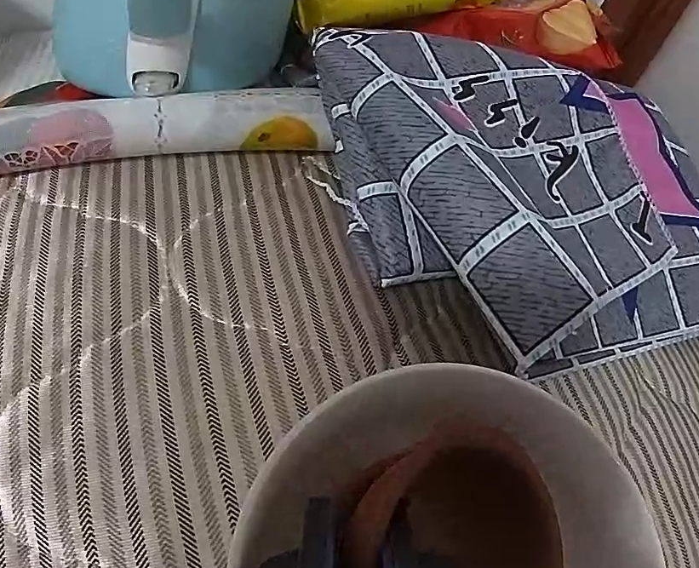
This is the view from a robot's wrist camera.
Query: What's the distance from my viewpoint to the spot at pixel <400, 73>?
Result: 9.0 inches
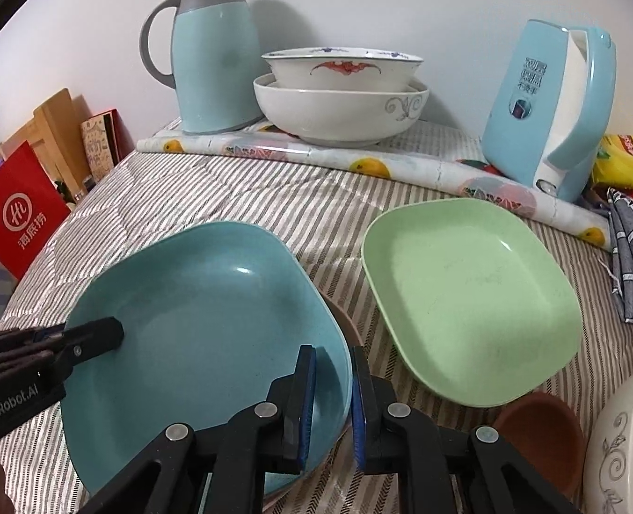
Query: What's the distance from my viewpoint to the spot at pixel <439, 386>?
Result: 5.5 inches
